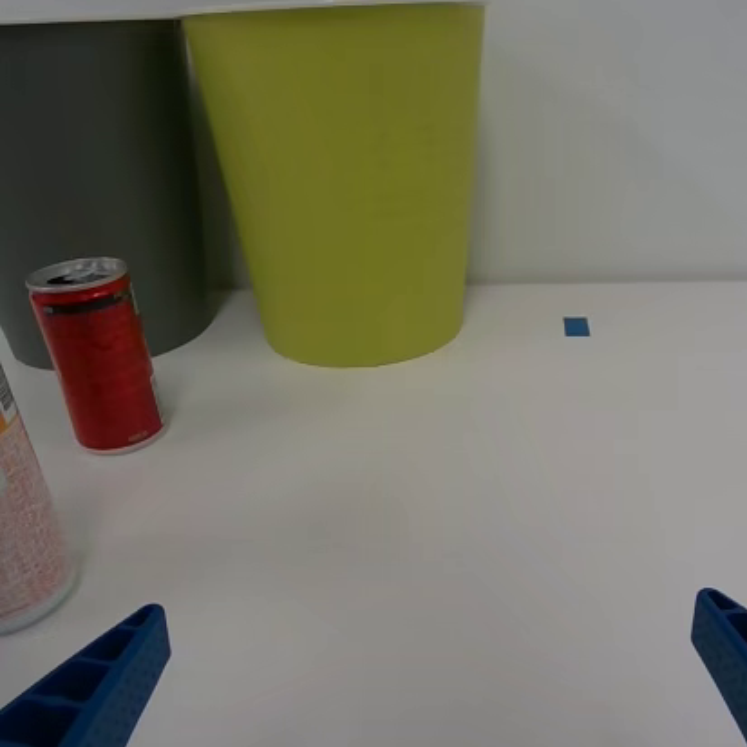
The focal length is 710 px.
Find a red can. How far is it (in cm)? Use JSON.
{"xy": [91, 328], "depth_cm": 38.1}
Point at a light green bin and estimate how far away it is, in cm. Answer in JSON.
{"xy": [348, 167], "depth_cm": 43.4}
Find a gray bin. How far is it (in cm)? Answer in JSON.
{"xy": [85, 134], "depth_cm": 44.7}
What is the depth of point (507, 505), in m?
0.36
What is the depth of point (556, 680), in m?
0.27
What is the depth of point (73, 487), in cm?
39.2
